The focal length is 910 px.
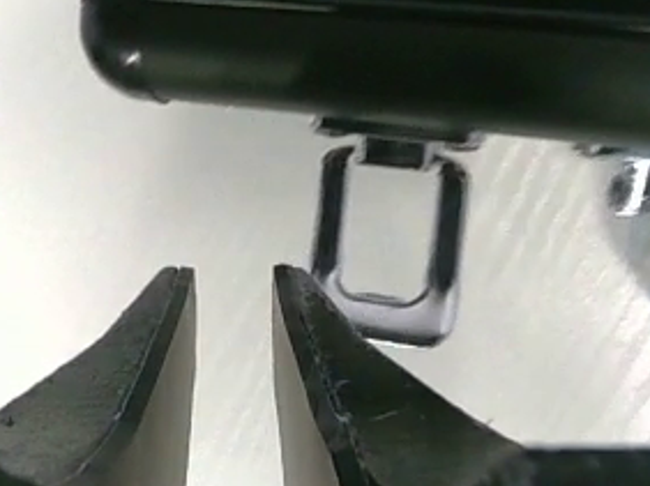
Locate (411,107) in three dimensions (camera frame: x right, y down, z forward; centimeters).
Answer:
(1.2, -2.0, 13.0)

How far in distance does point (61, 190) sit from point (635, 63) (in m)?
0.14

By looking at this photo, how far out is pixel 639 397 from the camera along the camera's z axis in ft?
0.62

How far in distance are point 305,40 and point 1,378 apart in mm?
138

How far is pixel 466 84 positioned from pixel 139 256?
10.7 centimetres

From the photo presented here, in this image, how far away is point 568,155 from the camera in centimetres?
18.3

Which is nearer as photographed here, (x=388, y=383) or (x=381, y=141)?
(x=388, y=383)

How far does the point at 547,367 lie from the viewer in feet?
0.63

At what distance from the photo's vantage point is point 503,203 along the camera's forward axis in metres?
0.19

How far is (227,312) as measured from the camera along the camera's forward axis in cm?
20.7

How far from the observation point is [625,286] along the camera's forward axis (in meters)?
0.19

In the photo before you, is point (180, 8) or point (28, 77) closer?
point (180, 8)

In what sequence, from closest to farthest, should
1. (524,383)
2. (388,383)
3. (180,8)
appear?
(388,383) → (180,8) → (524,383)

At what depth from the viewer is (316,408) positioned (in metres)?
0.09

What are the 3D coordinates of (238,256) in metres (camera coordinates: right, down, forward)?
(-0.020, 0.003, 0.204)

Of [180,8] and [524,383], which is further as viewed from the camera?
[524,383]

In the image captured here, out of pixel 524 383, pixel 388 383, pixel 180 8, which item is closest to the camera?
pixel 388 383

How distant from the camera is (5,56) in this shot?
0.21 metres

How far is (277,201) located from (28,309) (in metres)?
0.07

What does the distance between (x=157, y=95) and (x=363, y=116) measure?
0.107ft

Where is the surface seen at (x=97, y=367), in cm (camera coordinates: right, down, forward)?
(-2.5, 1.4, 9.9)

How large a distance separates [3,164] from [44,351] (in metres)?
0.05

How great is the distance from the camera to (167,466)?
3.95 inches
